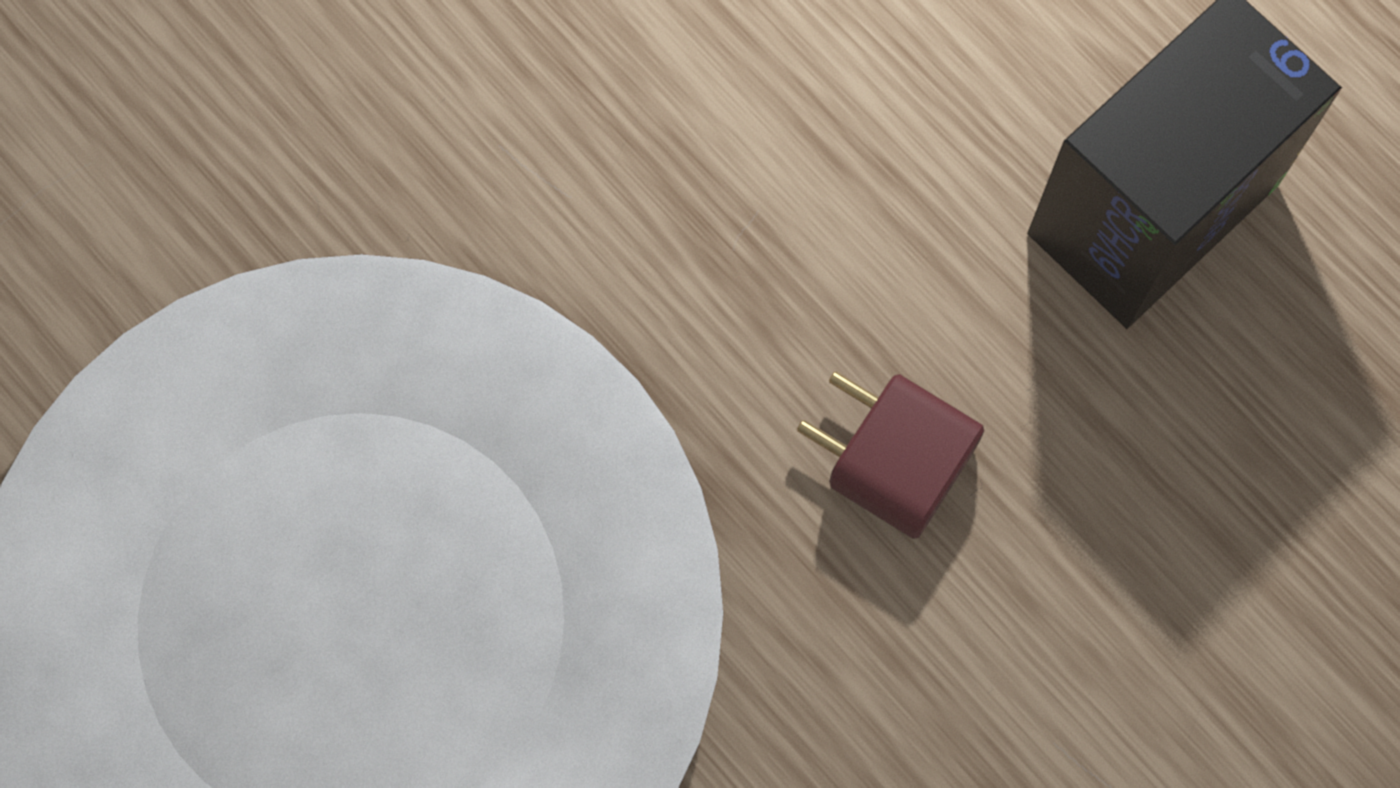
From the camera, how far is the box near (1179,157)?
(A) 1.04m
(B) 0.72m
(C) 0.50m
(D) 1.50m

(B)

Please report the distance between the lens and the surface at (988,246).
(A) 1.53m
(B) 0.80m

(B)

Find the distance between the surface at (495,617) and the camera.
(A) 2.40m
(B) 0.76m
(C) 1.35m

(B)

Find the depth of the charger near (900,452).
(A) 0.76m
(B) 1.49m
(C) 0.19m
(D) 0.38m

(A)

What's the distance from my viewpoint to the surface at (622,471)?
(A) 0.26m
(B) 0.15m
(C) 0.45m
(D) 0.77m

(D)

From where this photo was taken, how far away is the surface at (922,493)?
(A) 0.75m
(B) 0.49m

(A)

